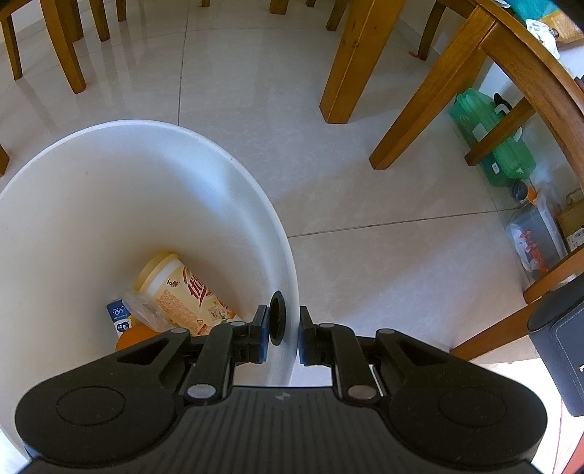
Checking the point at (286, 440) against the point at (343, 361), the farther from the camera turns out to be the point at (343, 361).
The point at (202, 429) appears at a camera distance of 4 cm.
The camera sees the point at (349, 372) at a depth of 6 cm.
Measured from the camera, the point at (346, 378) is 6 cm away.
Measured from the camera, the point at (233, 447) is 4 cm away.
The vector from the point at (349, 372) to the point at (233, 447) has a length of 4 cm.
